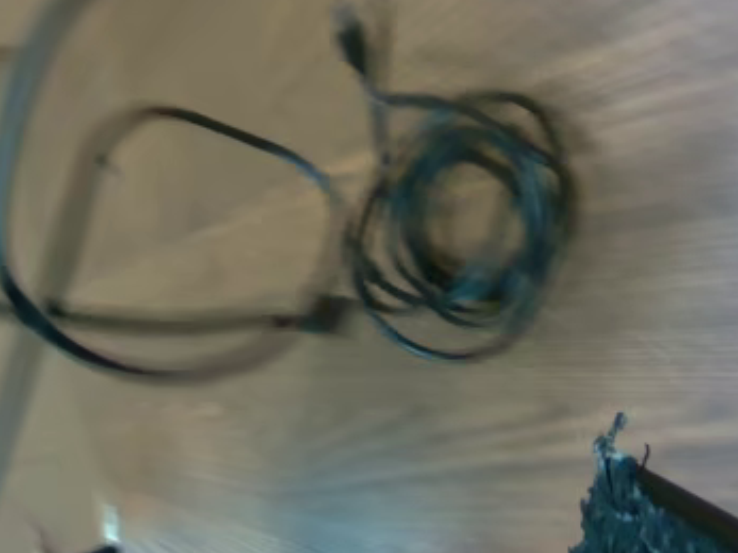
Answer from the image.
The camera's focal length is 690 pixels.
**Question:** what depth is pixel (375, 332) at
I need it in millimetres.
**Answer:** 464 mm

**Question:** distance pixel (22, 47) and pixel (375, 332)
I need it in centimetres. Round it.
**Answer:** 80 cm

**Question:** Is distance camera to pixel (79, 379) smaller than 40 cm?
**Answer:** no

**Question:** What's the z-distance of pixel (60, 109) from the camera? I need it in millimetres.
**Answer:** 863 mm

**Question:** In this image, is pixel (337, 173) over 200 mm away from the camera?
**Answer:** yes

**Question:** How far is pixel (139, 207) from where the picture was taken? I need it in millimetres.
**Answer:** 720 mm

